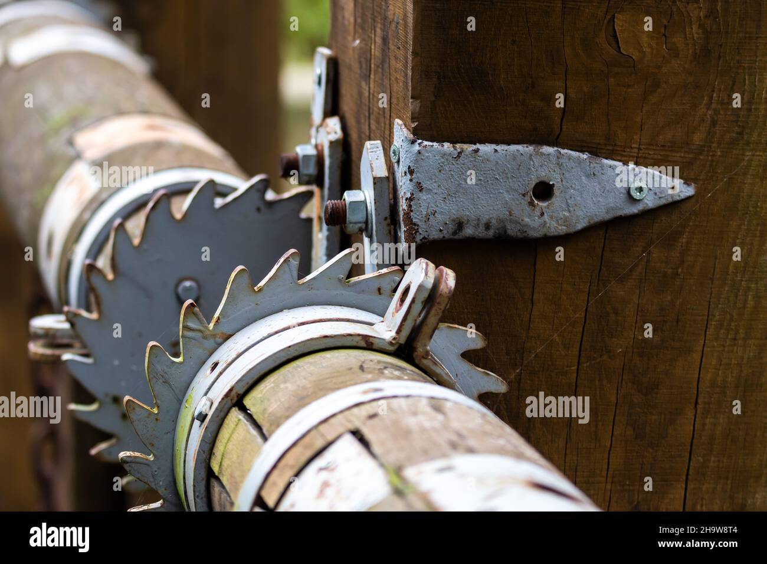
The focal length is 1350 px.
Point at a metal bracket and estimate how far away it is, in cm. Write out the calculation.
Location: (494, 193)
Edge pixels: (328, 203), (693, 187)
Apparent size = √((693 - 328)² + (203 - 187)²) = 365 px
True size ≈ 21.2 cm
Depth = focal length × true size / apparent size = 1350 × 21.2 / 365 = 78.4 cm
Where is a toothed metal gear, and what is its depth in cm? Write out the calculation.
Location: (279, 341)
Edge pixels: (132, 421), (451, 277)
Apparent size = √((451 - 132)² + (421 - 277)²) = 350 px
True size ≈ 19.3 cm
Depth = focal length × true size / apparent size = 1350 × 19.3 / 350 = 74.4 cm
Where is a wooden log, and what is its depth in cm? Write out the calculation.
Location: (386, 447)
Edge pixels: (226, 423), (591, 505)
Apparent size = √((591 - 226)² + (505 - 423)²) = 374 px
True size ≈ 16.8 cm
Depth = focal length × true size / apparent size = 1350 × 16.8 / 374 = 60.6 cm
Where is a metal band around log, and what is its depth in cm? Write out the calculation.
Location: (328, 412)
Edge pixels: (236, 499), (462, 393)
Apparent size = √((462 - 236)² + (499 - 393)²) = 250 px
True size ≈ 11.8 cm
Depth = focal length × true size / apparent size = 1350 × 11.8 / 250 = 63.7 cm
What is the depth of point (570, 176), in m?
0.79
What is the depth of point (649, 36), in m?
0.78
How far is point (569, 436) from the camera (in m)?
0.84
